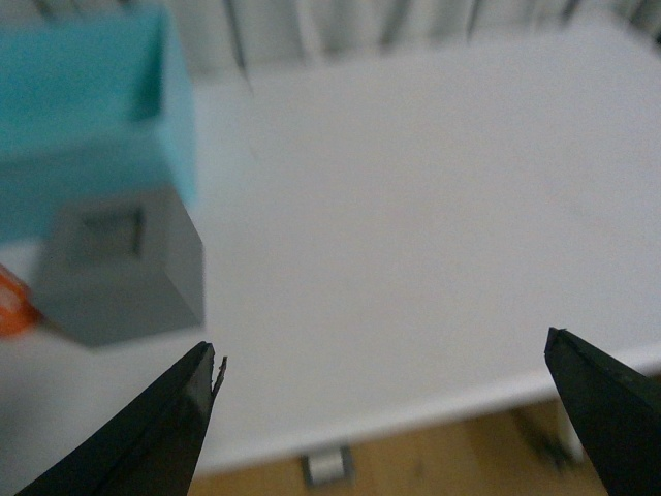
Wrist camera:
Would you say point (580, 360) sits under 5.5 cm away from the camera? no
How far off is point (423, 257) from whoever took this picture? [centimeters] Roughly 43.3 cm.
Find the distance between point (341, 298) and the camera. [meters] Looks like 0.402 m.
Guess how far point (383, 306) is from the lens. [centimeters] Around 39.3 cm.
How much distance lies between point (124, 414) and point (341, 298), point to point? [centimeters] That's roughly 33.1 cm.
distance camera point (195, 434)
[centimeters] Approximately 8.7 cm.
